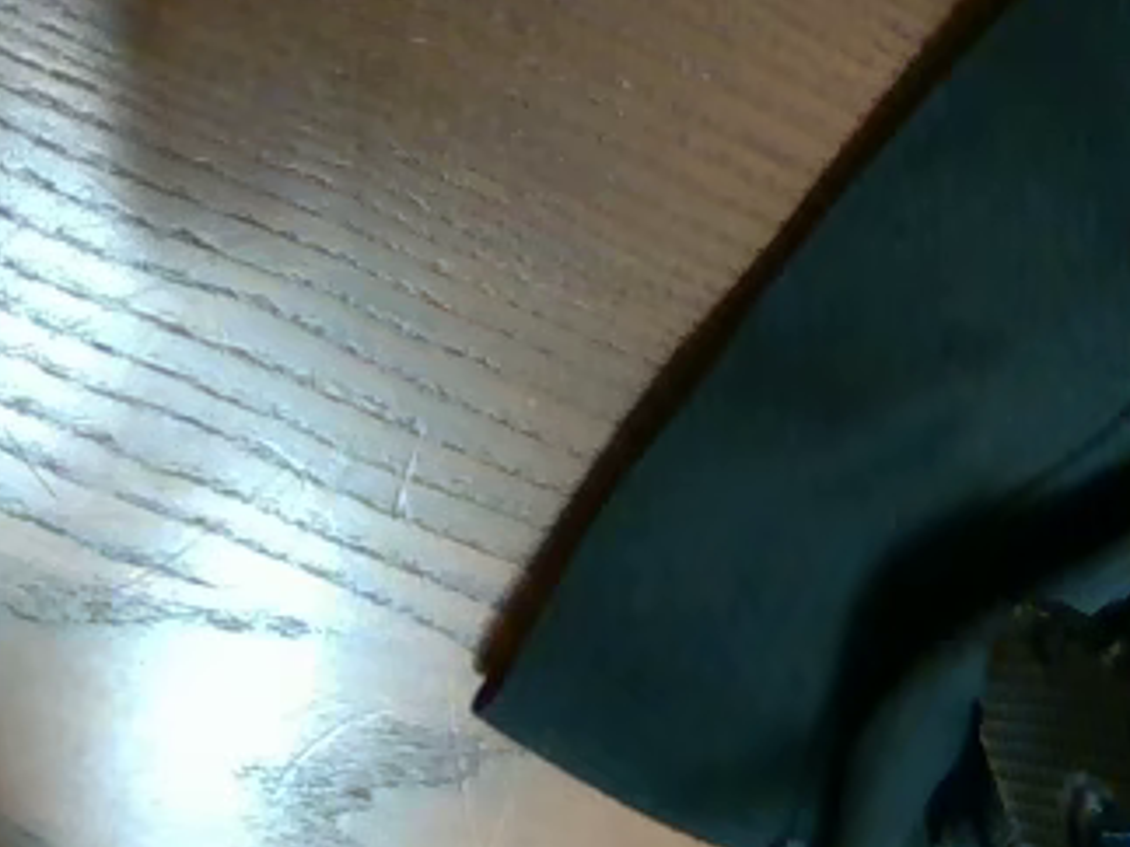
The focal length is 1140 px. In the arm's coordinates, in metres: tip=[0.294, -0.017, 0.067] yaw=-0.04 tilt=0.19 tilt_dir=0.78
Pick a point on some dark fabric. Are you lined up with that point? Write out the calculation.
Dark fabric: at (1033, 400)
Going straight down, the gripper lands at: (381, 324)
Offset right in the image ≈ 0.104 m
Offset up in the image ≈ -0.014 m
Image right, in the arm's axes = (cos(yaw), sin(yaw)) = (cos(-0.04), sin(-0.04)) = (0.999, -0.040)
Image up, in the arm's axes = (-sin(yaw), cos(yaw)) = (0.040, 0.999)
Move = offset right × image right + offset up × image up = 0.104 × (0.999, -0.040) + (-0.014) × (0.040, 0.999) = (0.103, -0.018) m
Target = tip + move = (0.294, -0.017) + (0.103, -0.018) = (0.397, -0.035) m
Distance to move = √(0.103² + (-0.018)²) = 0.105 m
Lined up (within 0.02 m)? 0.105 ≥ 0.02, so no
